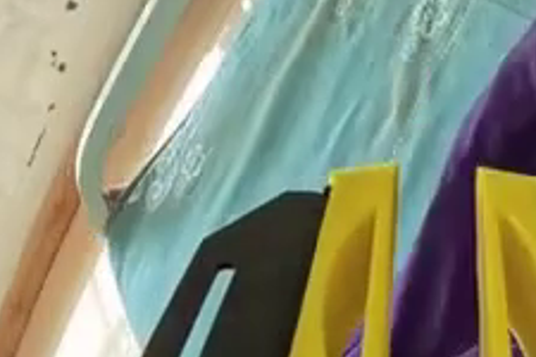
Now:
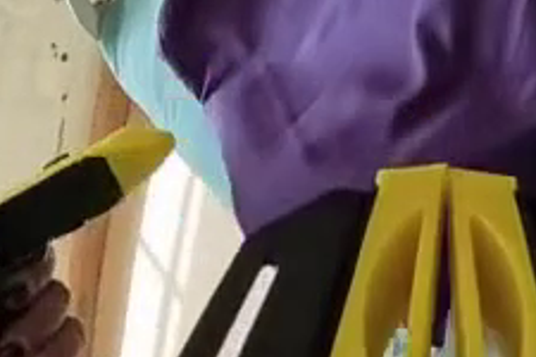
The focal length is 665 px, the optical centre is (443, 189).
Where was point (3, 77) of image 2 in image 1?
out of view
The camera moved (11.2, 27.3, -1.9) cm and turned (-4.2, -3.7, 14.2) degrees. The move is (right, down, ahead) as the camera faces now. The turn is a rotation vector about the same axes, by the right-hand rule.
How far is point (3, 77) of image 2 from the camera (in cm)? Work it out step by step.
Match in image 1: out of view, so can't triangulate
Depth by eye ~ 248.6 cm
